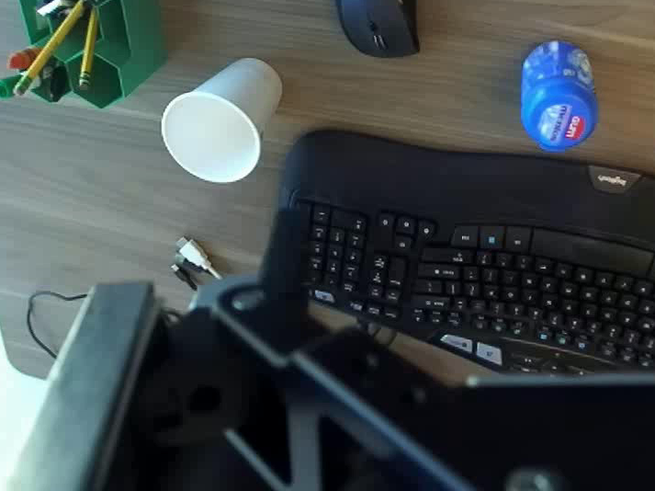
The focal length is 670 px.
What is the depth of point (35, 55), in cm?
58.2
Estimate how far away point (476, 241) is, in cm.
63.4
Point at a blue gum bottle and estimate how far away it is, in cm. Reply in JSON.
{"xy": [558, 97], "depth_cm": 49.4}
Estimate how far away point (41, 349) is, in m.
0.962
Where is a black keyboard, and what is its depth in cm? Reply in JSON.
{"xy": [429, 173], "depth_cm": 64.1}
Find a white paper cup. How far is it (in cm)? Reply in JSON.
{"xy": [250, 91], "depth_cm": 58.0}
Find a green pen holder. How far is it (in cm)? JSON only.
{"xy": [140, 26], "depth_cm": 61.0}
